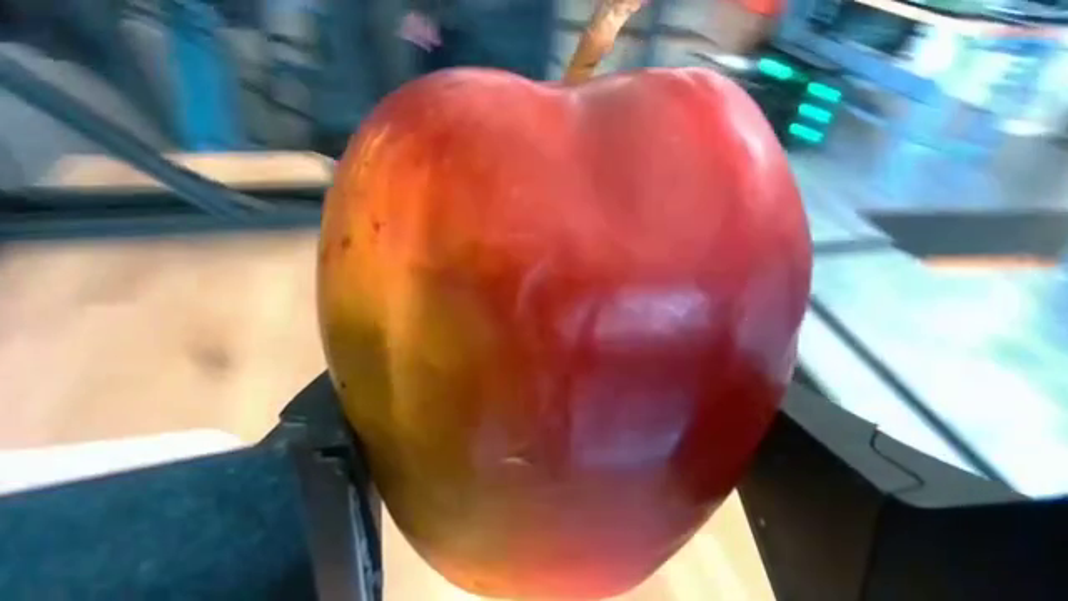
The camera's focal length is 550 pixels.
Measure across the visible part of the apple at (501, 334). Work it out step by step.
Actual span ~ 7.0 cm
Endpoints: (322, 334), (795, 334)
Span in pixels = 795 - 322 = 473 px
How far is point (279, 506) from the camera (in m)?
0.04
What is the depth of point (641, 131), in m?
0.07
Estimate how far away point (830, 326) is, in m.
2.00
